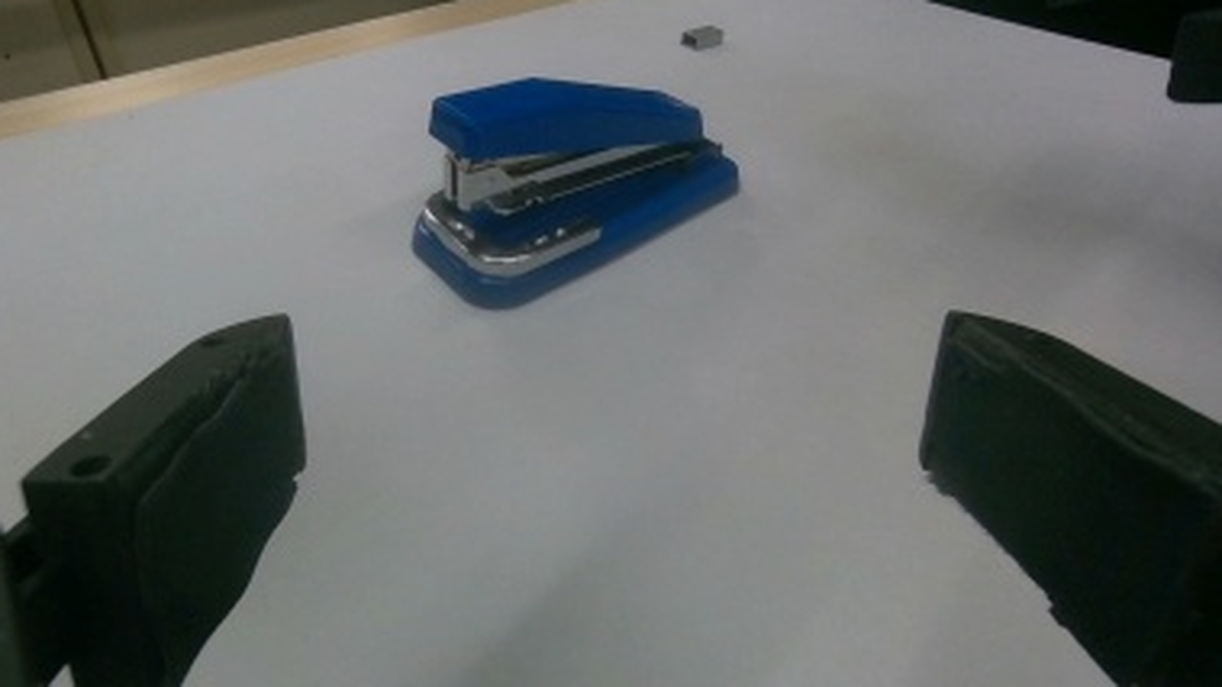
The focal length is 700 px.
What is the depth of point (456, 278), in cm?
23.3
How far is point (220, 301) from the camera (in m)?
0.227
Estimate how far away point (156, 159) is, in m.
0.295
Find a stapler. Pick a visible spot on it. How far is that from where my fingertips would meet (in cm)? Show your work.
Where the fingertips would meet: at (602, 340), depth ~ 11.2 cm
Stapler: at (581, 162), depth ~ 24.7 cm
Ahead = object depth - fingertip depth = 24.7 - 11.2 = 13.5 cm
Right of the fingertips ~ 0.6 cm
Down from the fingertips ~ -5.5 cm
Straight-line distance = sqrt(ahead**2 + right**2 + down**2) = sqrt(13.5**2 + 0.6**2 + (-5.5)**2) = 14.6 cm
